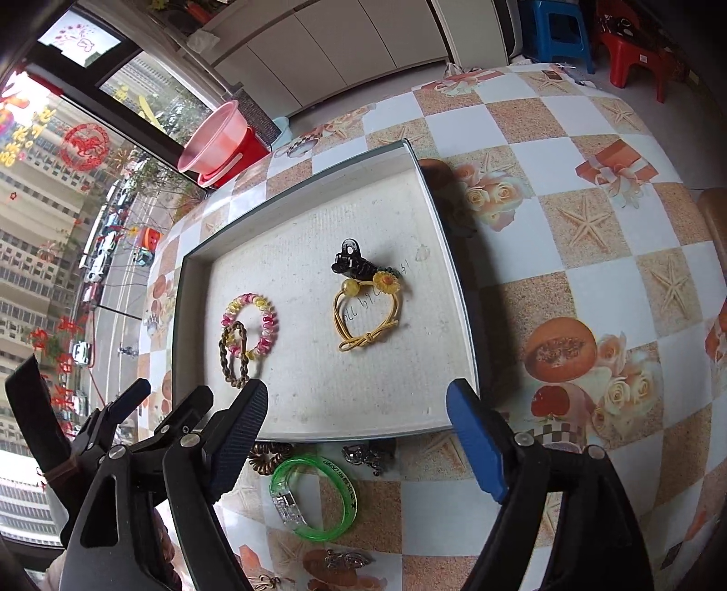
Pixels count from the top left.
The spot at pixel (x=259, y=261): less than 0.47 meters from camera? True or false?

True

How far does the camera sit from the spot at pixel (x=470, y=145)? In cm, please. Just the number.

20.3

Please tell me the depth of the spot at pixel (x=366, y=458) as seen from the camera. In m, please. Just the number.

0.169

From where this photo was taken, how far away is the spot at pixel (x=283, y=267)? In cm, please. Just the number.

25.4

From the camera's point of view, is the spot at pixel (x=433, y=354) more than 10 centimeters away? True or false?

True

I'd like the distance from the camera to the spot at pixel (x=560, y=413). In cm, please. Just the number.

13.1

